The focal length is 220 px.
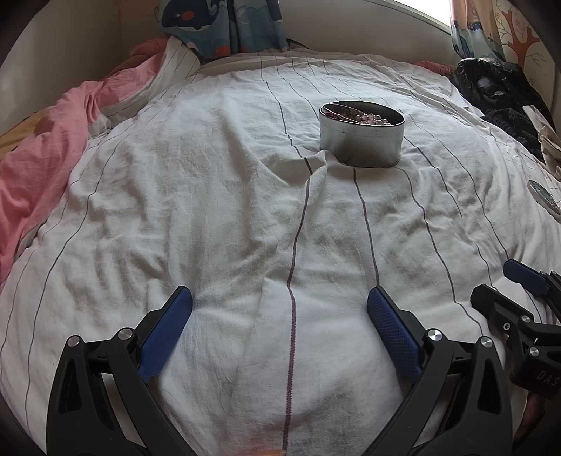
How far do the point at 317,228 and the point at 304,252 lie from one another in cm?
2.1

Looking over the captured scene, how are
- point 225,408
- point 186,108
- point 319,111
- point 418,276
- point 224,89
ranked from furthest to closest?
point 224,89 → point 186,108 → point 319,111 → point 418,276 → point 225,408

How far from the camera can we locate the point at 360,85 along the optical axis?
0.468 meters

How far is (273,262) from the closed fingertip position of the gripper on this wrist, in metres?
0.024

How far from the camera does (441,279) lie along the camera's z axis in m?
0.109

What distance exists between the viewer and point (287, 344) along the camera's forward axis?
85mm

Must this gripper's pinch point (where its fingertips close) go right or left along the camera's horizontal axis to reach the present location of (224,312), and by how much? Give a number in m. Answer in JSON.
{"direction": "left", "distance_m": 0.026}

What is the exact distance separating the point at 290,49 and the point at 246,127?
2.894ft

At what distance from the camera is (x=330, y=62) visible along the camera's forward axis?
0.583m

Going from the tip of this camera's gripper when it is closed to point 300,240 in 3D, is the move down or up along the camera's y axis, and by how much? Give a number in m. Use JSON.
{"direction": "up", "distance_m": 0.028}

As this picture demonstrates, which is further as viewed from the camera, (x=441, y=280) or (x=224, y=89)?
(x=224, y=89)

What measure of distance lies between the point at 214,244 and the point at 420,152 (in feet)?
0.802

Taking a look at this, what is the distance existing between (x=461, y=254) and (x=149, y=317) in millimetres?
199

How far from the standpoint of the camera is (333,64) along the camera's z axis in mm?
577

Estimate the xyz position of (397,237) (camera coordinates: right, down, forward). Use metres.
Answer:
(0.082, 0.006, 0.134)

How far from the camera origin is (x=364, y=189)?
164 mm

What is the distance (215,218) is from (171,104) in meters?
0.428

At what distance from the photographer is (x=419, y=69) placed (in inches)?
24.97

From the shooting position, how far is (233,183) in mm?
160

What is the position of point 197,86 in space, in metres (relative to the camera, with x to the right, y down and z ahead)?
(-0.231, -0.402, 0.485)

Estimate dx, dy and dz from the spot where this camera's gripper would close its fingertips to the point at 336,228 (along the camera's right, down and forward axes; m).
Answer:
(0.038, -0.035, 0.008)

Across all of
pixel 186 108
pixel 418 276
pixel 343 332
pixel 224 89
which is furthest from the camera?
pixel 224 89

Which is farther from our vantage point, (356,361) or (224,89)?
(224,89)

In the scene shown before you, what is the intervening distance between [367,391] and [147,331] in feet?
0.296

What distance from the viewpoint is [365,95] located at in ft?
1.240

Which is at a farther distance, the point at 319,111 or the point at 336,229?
the point at 319,111

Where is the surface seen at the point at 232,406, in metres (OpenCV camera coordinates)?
(-0.019, 0.072, 0.065)
